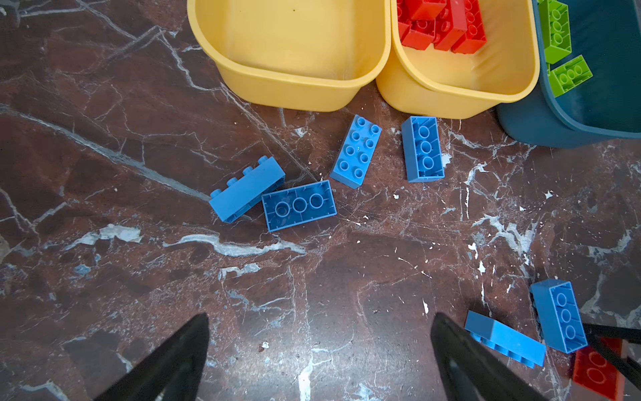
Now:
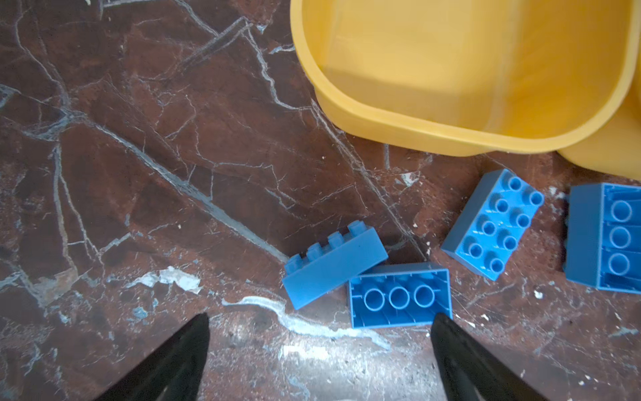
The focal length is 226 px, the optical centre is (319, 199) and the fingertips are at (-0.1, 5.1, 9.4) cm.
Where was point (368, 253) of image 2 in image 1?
[270, 173]
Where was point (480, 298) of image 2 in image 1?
[361, 205]
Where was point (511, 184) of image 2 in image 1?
[359, 122]
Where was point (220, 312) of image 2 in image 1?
[162, 253]
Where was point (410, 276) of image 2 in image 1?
[304, 189]
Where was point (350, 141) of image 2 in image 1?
[254, 110]
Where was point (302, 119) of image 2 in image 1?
[215, 97]
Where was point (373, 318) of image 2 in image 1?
[283, 222]
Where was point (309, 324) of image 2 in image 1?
[241, 247]
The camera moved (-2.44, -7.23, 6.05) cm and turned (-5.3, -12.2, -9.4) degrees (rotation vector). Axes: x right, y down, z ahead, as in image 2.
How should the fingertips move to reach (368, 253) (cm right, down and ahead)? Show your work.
Same point in image 1: (270, 173)
Lens distortion: small
Corrected for the turn = (270, 173) rotated by (5.3, 12.2, 9.4) degrees = (325, 149)
Disparity in y = 149 - 253 = -104 px
Pixels from centre = 149 - 199 = -50 px
Depth = (focal length * move down - pixels from centre * move ahead) / disparity = (226 * (-7.23) - (-50) * 6.05) / (-104) = (-1633.98 - (-302.5)) / (-104) = -1331.48 / (-104) = 12.8 cm
Right of the camera: about 2.8 cm
Down from the camera: about 2.9 cm
From the fingertips = (right, down, depth) - fingertips = (2.8, 2.9, 12.8) - (-0.1, 5.1, 9.4) = (2.9, -2.2, 3.4) cm
Between the fingers? no
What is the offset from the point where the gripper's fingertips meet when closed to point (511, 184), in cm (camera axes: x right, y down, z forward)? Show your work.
Same point in image 1: (359, 122)
Lens distortion: small
Corrected for the turn = (359, 122) rotated by (5.3, 12.2, 9.4) degrees = (429, 104)
Disparity in x = 429 - 511 = -82 px
Pixels from centre = 429 - 319 = 110 px
Depth = (focal length * move right - pixels from centre * move ahead) / disparity = (226 * (-2.44) - 110 * 6.05) / (-82) = (-551.44 - 665.5) / (-82) = -1216.94 / (-82) = 14.8 cm
Right of the camera = (x - centre x) * depth / focal length = (511 - 319) * 14.8 / 226 = 12.6 cm
Down from the camera = (y - centre y) * depth / focal length = (184 - 199) * 14.8 / 226 = -1.0 cm
From the fingertips = (right, down, depth) - fingertips = (12.6, -1.0, 14.8) - (-0.1, 5.1, 9.4) = (12.7, -6.1, 5.4) cm
Between the fingers? no
